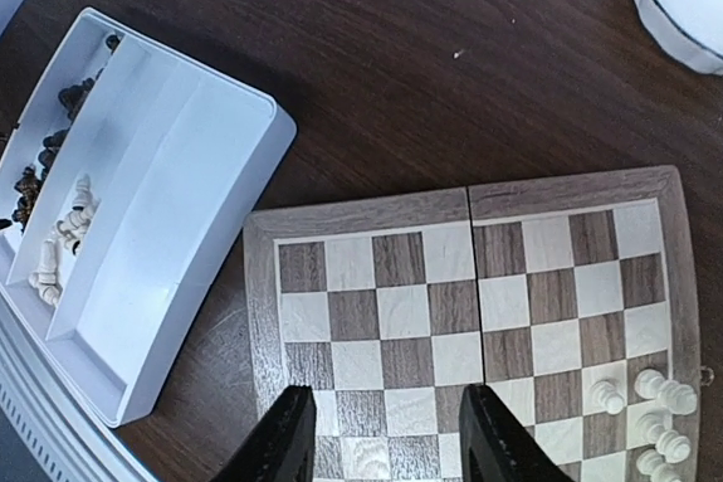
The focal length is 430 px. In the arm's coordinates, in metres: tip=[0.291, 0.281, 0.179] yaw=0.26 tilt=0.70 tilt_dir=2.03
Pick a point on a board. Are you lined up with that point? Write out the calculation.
Board: at (541, 290)
Going straight down, the gripper lands at: (429, 343)
Gap right in the picture ≈ 0.065 m
Gap up in the picture ≈ 0.028 m
Picture right, in the arm's axes = (cos(yaw), sin(yaw)) = (cos(0.26), sin(0.26)) = (0.966, 0.257)
Picture up, in the arm's axes = (-sin(yaw), cos(yaw)) = (-0.257, 0.966)
Move = gap right × picture right + gap up × picture up = 0.065 × (0.966, 0.257) + 0.028 × (-0.257, 0.966) = (0.056, 0.044) m
Target = tip + move = (0.291, 0.281) + (0.056, 0.044) = (0.347, 0.325) m
Length of the move = √(0.056² + 0.044²) = 0.071 m
Lined up (within 0.02 m)? 0.071 ≥ 0.02, so no
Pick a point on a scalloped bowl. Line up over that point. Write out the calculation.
Scalloped bowl: at (706, 4)
Going straight down, the gripper lands at: (429, 343)
Gap right in the picture ≈ 0.251 m
Gap up in the picture ≈ 0.240 m
Picture right, in the arm's axes = (cos(yaw), sin(yaw)) = (cos(0.26), sin(0.26)) = (0.966, 0.257)
Picture up, in the arm's axes = (-sin(yaw), cos(yaw)) = (-0.257, 0.966)
Move = gap right × picture right + gap up × picture up = 0.251 × (0.966, 0.257) + 0.240 × (-0.257, 0.966) = (0.181, 0.296) m
Target = tip + move = (0.291, 0.281) + (0.181, 0.296) = (0.472, 0.577) m
Length of the move = √(0.181² + 0.296²) = 0.347 m
Already lined up (within 0.02 m)? 0.347 ≥ 0.02, so no
